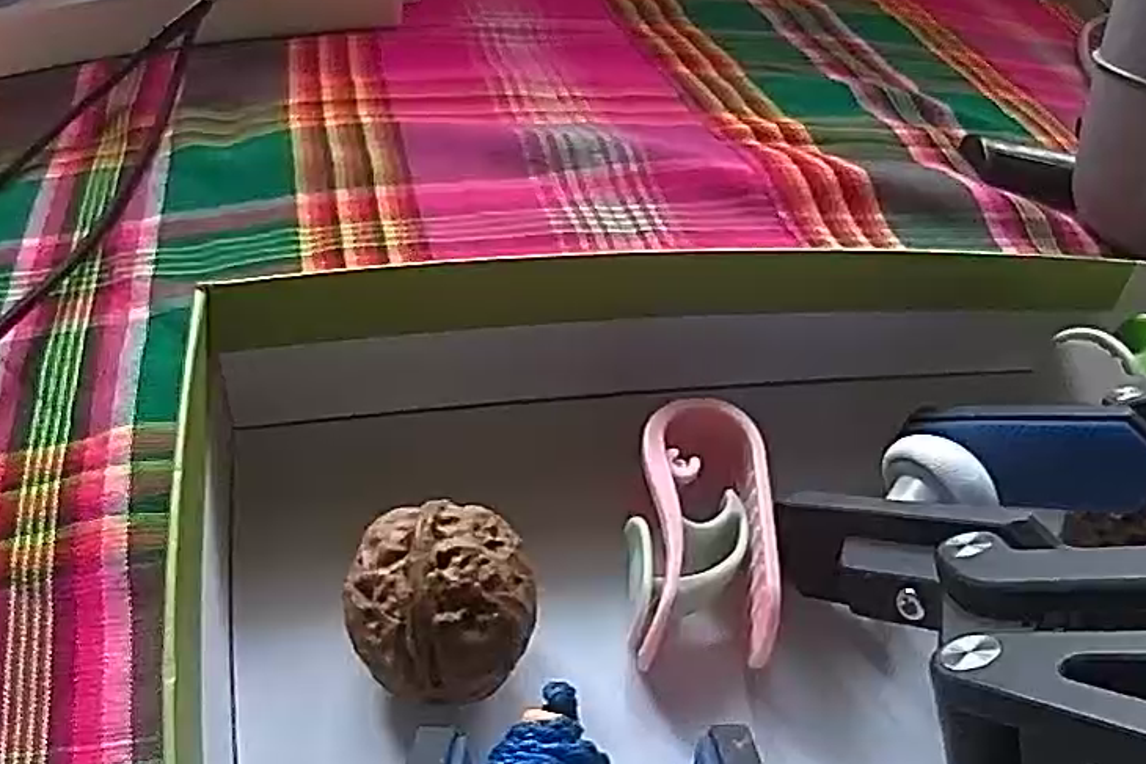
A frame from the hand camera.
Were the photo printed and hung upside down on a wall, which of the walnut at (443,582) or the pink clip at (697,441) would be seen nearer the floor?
the pink clip
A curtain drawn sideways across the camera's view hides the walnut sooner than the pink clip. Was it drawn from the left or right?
left
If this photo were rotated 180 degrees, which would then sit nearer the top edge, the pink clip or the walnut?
the walnut
